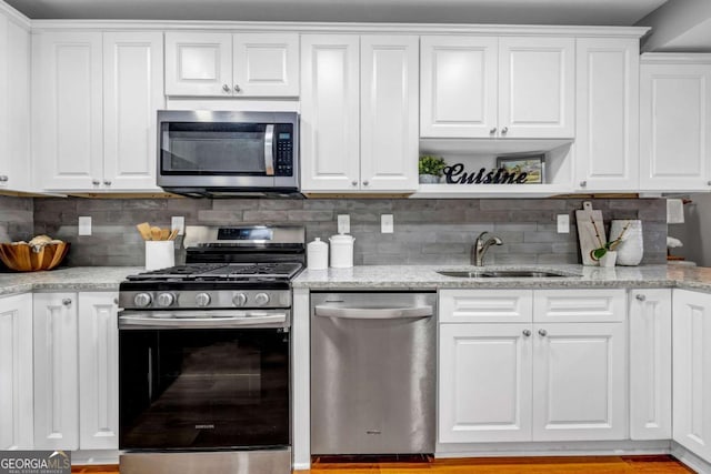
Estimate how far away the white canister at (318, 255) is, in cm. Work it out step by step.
Opposite edges: (317, 237), (317, 270)
Real span ~ 19.4 cm
Span in the image = 270 - 237 = 33 px
Focal length ~ 420 px
Distance from the camera = focal length * real span / span in the image = 420 * 19.4 / 33 = 246.9 cm
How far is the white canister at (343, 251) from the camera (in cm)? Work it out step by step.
Opposite edges: (341, 234), (341, 268)
Real span ~ 20.8 cm
Span in the image = 268 - 234 = 34 px
Distance from the camera = focal length * real span / span in the image = 420 * 20.8 / 34 = 256.9 cm
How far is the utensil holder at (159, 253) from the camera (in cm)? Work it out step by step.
Opposite edges: (156, 240), (156, 270)
Real span ~ 17.2 cm
Span in the image = 270 - 240 = 30 px
Distance from the camera = focal length * real span / span in the image = 420 * 17.2 / 30 = 240.8 cm
